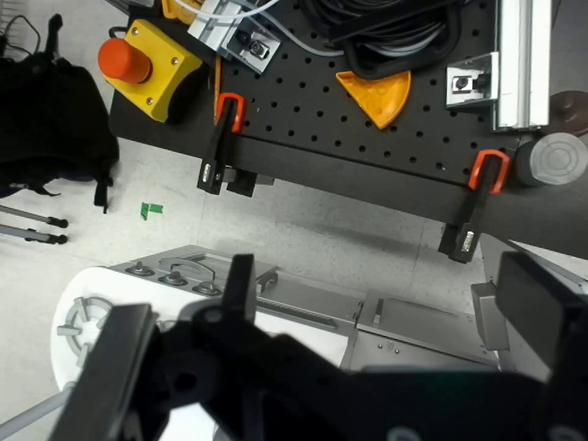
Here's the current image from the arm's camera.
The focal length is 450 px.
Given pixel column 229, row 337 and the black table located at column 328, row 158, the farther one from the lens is the black table located at column 328, row 158.
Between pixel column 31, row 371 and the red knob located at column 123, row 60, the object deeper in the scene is pixel column 31, row 371.
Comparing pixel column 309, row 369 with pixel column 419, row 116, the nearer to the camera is pixel column 309, row 369.
